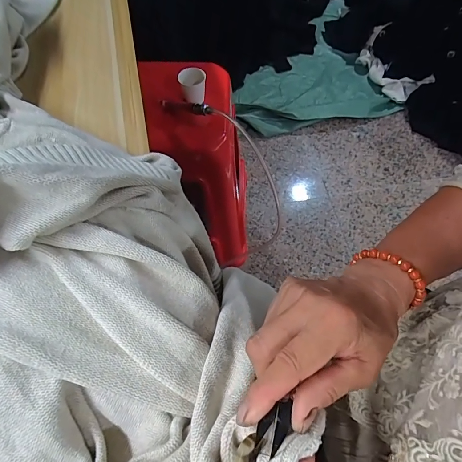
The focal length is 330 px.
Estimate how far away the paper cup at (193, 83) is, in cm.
74.4
